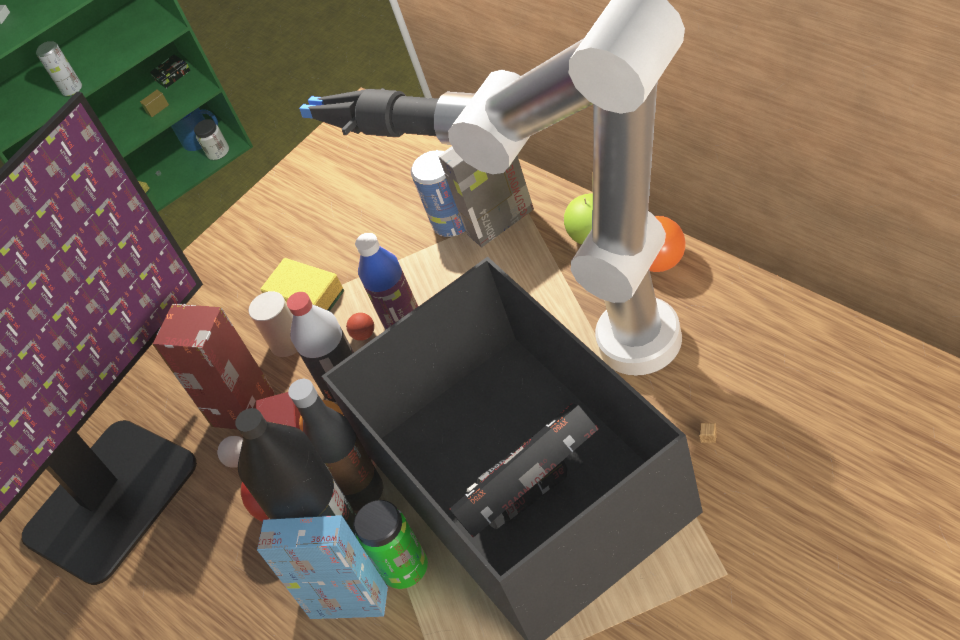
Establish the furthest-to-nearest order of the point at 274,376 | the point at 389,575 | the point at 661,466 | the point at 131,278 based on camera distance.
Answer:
the point at 274,376
the point at 131,278
the point at 389,575
the point at 661,466

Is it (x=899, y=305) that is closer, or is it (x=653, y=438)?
(x=653, y=438)

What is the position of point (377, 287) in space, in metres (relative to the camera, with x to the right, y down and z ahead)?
(-0.138, -0.044, 1.762)

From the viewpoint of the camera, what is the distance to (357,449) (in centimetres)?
161.5

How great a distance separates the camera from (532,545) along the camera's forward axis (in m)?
1.59

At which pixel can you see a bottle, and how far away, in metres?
(384,281), 1.755 metres

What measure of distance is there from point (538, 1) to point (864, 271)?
613mm

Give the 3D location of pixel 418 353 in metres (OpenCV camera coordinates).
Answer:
(-0.079, 0.043, 1.691)

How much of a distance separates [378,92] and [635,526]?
0.62 metres

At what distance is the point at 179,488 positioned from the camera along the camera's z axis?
1.77 m

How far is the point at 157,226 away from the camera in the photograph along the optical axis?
5.600 feet

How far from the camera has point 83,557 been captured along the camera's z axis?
5.694ft

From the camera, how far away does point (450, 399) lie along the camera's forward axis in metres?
1.76

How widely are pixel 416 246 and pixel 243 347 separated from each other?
331 millimetres

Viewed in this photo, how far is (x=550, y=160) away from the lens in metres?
2.25

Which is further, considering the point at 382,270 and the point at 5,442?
the point at 382,270

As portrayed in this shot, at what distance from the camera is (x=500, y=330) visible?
1764 millimetres

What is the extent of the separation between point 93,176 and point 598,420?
0.70 m

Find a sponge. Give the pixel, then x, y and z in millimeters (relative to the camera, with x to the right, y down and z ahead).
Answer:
(305,280), at (-254, -57, 1909)
